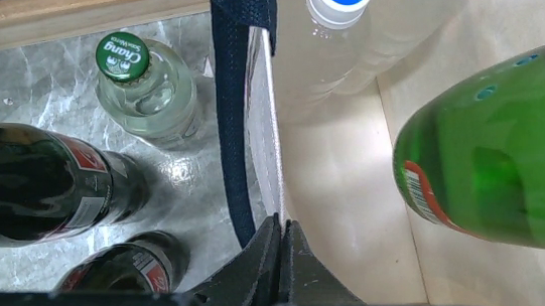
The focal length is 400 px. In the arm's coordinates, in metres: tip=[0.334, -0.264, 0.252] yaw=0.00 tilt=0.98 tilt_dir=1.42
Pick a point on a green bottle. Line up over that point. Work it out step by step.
Green bottle: at (511, 158)
Where the gripper would land: (243, 217)
Error right in the picture ≈ 0.054 m
Error up in the picture ≈ 0.021 m
Picture right, in the arm's axes = (cos(yaw), sin(yaw)) = (cos(0.00), sin(0.00)) = (1.000, 0.000)
Picture up, in the arm's axes = (-sin(yaw), cos(yaw)) = (0.000, 1.000)
Move = error right × picture right + error up × picture up = 0.054 × (1.000, 0.000) + 0.021 × (0.000, 1.000) = (0.054, 0.021) m
New position = tip + move = (0.334, -0.264) + (0.054, 0.021) = (0.388, -0.243) m
Distance to move = √(0.054² + 0.021²) = 0.058 m
Lined up before the move (within 0.02 m)? 0.058 ≥ 0.02, so no
